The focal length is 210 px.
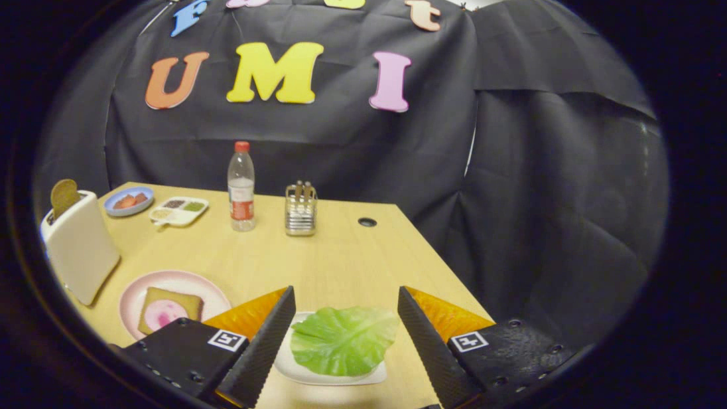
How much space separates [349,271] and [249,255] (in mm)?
207

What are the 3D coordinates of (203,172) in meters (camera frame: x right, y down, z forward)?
(-0.651, -0.143, 0.684)

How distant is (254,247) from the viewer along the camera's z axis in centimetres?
40.6

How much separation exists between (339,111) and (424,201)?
1.869 ft

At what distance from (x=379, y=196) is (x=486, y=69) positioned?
0.849m

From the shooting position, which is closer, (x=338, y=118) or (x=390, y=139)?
(x=338, y=118)

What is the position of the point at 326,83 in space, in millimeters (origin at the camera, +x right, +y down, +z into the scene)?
(-138, -532, 688)

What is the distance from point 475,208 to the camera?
0.821 meters

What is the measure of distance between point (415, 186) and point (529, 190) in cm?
49.5

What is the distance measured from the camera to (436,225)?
3.229 ft

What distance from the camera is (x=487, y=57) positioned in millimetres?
588

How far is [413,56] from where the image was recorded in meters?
0.670

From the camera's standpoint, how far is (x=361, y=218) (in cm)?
65.3

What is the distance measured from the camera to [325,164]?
819 mm

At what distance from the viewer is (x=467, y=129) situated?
0.792m

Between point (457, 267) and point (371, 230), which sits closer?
point (371, 230)

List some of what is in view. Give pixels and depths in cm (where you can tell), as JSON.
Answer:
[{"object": "browned slice", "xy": [64, 196]}, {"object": "white tray", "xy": [297, 371]}, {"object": "light wooden table", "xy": [336, 258], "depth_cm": 43.5}, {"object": "pink round topping", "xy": [168, 309]}]

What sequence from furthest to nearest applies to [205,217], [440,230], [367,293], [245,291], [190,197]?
[440,230] → [190,197] → [205,217] → [367,293] → [245,291]
